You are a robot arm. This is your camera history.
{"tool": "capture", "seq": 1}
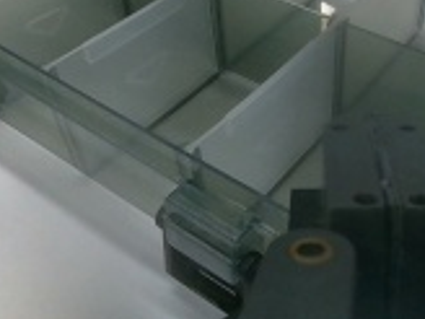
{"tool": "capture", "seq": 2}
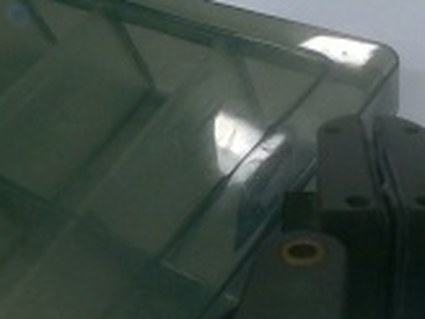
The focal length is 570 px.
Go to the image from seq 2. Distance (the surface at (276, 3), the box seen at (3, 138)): 4.6 in
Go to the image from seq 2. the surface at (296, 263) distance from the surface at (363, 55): 3.0 in
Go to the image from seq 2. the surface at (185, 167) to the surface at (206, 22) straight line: 1.9 in
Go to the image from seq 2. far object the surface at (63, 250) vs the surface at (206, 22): The surface at (206, 22)
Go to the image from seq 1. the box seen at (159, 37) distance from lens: 6.9 in
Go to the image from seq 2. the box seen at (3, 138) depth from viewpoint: 6.3 in
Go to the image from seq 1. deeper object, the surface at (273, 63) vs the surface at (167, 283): The surface at (273, 63)
